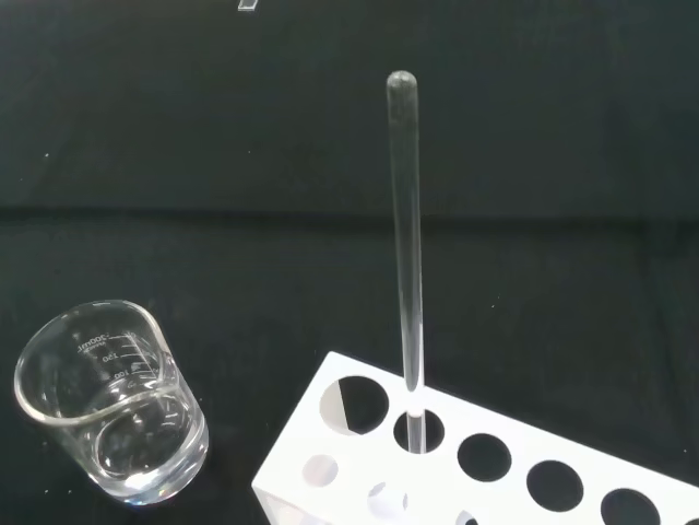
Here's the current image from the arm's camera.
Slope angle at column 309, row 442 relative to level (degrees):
1°
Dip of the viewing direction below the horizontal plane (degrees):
49°
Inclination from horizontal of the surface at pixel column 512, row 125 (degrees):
0°
